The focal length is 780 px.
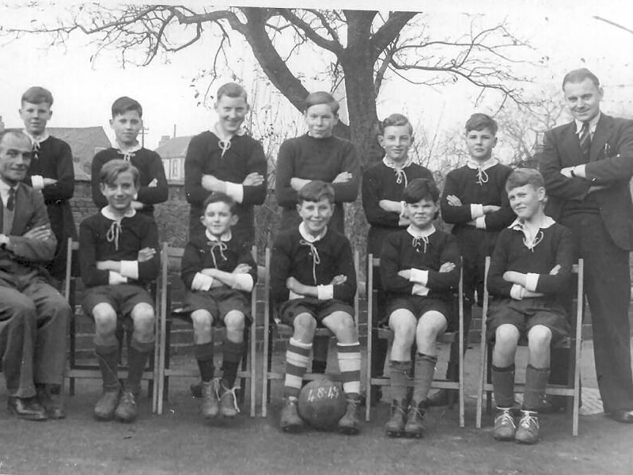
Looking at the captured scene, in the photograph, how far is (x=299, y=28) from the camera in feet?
15.4

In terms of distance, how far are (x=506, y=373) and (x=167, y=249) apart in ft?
6.29

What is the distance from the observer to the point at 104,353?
13.1 ft

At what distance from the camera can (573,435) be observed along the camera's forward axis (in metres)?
3.91

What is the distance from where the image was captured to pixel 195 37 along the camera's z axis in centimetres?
465

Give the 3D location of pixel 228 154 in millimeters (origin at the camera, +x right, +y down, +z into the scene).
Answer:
(-510, -478, 4475)

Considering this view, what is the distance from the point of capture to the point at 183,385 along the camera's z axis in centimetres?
477

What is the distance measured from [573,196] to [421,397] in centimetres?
140

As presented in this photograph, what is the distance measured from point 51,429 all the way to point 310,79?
8.65ft

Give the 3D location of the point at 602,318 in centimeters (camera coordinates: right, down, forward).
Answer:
(157, 45, 430)

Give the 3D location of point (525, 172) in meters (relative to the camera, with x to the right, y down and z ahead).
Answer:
(1.10, -0.34, 4.11)

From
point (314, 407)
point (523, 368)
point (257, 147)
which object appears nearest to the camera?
point (314, 407)

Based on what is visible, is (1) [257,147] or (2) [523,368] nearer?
(1) [257,147]

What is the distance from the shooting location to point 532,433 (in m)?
3.75

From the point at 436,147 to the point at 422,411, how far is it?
197cm

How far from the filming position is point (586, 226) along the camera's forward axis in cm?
428

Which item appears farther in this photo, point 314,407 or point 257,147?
point 257,147

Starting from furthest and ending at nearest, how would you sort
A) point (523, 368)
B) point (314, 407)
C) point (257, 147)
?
point (523, 368), point (257, 147), point (314, 407)

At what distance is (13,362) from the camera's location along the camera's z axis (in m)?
3.84

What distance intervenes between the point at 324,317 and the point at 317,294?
0.13m

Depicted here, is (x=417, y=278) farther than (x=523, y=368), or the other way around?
(x=523, y=368)

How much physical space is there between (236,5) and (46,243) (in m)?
1.68

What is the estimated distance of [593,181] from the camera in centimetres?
422
